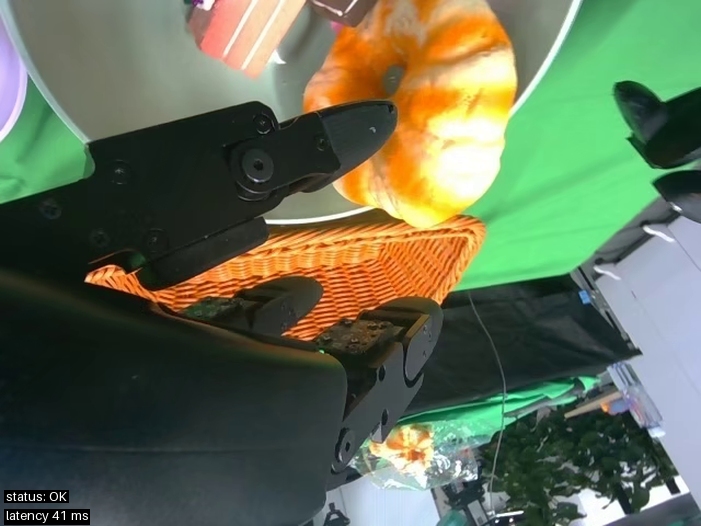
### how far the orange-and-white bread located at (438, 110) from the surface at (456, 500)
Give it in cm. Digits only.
109.0

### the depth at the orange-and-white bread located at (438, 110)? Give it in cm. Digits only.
17.3

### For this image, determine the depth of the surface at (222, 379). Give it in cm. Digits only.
5.8

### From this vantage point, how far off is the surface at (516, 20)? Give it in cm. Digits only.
19.4

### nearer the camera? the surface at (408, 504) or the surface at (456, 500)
surface at (456, 500)

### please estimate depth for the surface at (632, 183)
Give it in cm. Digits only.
48.7

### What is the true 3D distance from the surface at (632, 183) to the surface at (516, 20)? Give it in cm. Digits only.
38.3

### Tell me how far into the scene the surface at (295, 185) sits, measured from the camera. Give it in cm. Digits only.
9.1

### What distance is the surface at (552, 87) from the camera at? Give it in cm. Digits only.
32.7

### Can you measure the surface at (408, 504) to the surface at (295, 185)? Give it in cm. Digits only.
200.3

